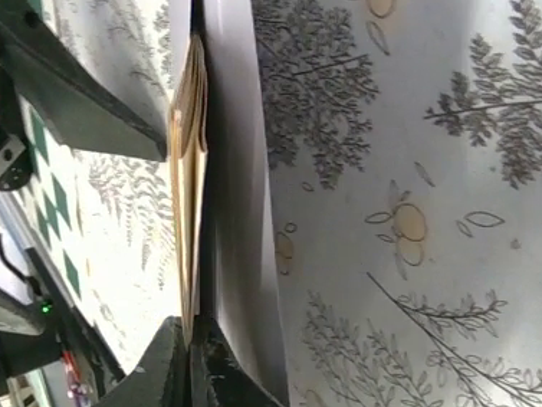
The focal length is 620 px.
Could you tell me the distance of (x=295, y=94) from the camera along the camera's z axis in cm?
18.3

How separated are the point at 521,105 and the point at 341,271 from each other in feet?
0.254

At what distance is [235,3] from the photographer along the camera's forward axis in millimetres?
125

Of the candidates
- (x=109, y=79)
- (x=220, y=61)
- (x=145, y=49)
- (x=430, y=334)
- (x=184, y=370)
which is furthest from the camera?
(x=109, y=79)

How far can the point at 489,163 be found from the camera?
0.442 feet

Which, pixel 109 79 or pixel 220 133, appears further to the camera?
pixel 109 79

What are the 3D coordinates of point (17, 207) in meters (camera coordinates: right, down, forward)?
(-0.273, 0.004, 0.644)

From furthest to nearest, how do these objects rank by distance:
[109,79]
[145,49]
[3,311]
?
[109,79]
[145,49]
[3,311]

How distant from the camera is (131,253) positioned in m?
0.356

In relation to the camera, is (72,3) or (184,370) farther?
(72,3)

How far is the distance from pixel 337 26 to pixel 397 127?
0.099ft

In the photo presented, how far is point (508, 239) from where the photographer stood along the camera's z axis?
0.444ft

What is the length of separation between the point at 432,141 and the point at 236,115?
0.046m

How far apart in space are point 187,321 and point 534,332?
73mm

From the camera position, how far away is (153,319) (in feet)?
1.163

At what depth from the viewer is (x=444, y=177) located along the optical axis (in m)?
0.145

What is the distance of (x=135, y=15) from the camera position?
25.8 cm

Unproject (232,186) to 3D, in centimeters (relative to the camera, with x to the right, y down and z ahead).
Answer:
(-0.9, -0.4, 13.5)

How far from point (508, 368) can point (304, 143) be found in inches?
3.20

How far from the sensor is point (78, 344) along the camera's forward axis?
53.2 cm

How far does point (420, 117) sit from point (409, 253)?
0.036 meters

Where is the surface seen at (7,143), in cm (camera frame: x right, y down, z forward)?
(-12.8, -3.0, 29.3)

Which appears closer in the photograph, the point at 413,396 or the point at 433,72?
the point at 433,72
